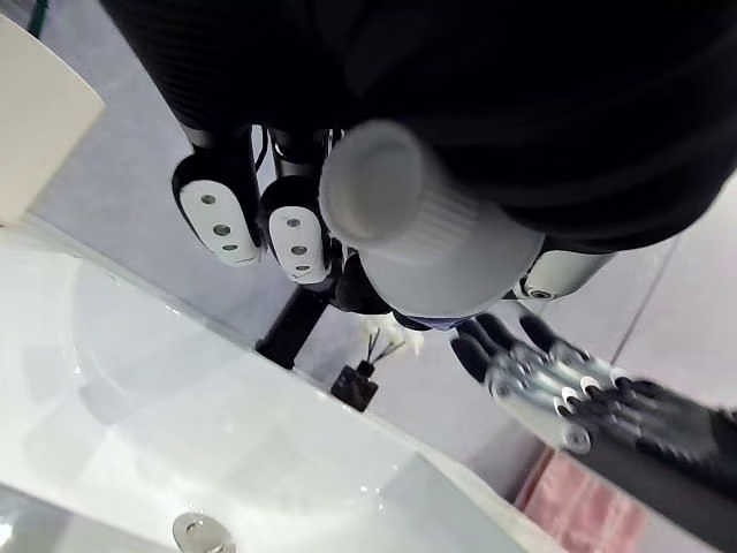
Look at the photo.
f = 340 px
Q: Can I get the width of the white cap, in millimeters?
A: Just about 45 millimeters.
